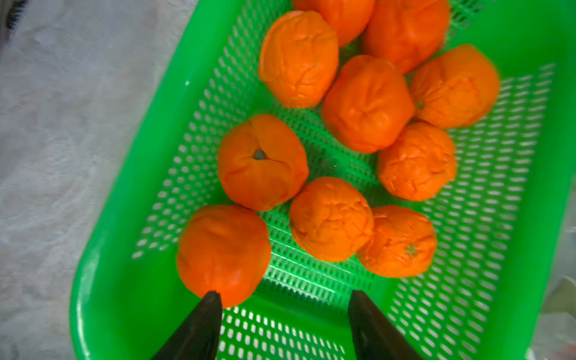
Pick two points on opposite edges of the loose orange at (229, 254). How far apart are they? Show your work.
Actual size ~ 6.5 cm
Edges: (182, 234), (266, 270)
Apparent size = sqrt((266 - 182)**2 + (270 - 234)**2) = 91 px
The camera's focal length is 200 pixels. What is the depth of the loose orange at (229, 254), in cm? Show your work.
Depth = focal length * actual size / apparent size = 200 * 6.5 / 91 = 14.3 cm
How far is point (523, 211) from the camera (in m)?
0.144
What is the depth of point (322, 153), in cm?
21.0
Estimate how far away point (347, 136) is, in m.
0.168
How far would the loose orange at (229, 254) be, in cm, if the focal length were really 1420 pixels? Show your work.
Depth = focal length * actual size / apparent size = 1420 * 6.5 / 91 = 101.4 cm
